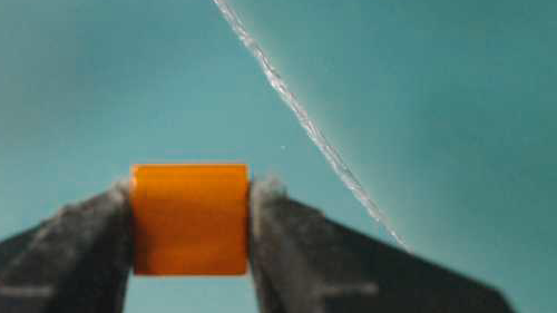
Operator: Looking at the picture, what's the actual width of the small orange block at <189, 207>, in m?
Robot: 0.022 m.
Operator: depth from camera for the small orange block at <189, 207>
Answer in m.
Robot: 0.140 m.
